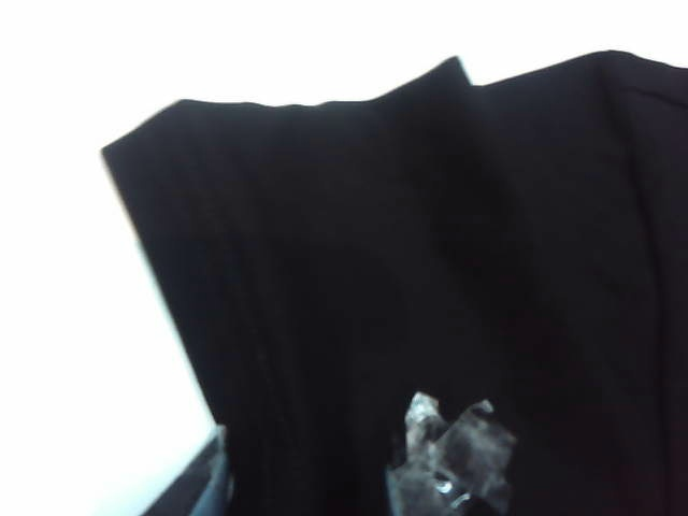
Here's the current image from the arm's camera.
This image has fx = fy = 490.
Verify: point (10, 201) has smaller depth from the camera than point (273, 60). Yes
What distance is there between point (273, 60) and point (160, 113)? Answer in a sentence. I'd say 3.2 centimeters.
Find the depth of point (212, 73). Tell me briefly. Around 11.9 centimeters.
Depth of point (260, 46) from the viewer? Tell me briefly. Looks like 12.4 centimeters.
From this vantage point, how far off is point (160, 113)? Tell me briefly. Roughly 11.5 centimeters from the viewpoint.
Give the depth of point (516, 386) relative to the camera. Tell me briefly. Looks like 13.2 centimeters.
